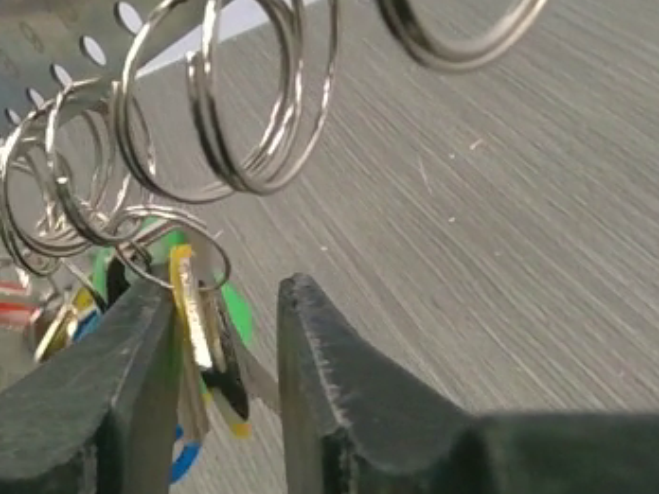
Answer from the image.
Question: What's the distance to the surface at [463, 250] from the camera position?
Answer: 0.450 m

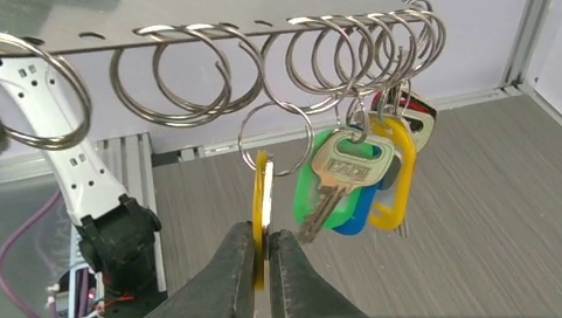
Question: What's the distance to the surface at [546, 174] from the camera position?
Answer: 0.797 m

